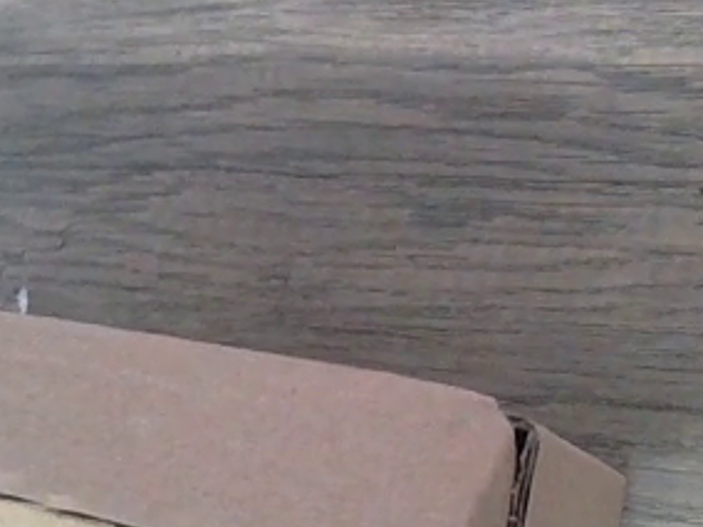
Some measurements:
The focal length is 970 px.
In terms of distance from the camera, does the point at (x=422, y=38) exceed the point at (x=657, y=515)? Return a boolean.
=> true
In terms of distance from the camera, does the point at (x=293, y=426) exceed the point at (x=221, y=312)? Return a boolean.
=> false
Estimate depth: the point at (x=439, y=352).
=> Maybe 9.4 inches.
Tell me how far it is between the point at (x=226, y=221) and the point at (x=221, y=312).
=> Best guess: 1.0 inches.
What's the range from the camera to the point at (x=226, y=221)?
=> Around 10.6 inches.
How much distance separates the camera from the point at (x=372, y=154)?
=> About 10.2 inches from the camera.
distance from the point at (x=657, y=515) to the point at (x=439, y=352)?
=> My estimate is 2.6 inches.
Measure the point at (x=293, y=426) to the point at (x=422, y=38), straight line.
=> Looks like 7.3 inches.
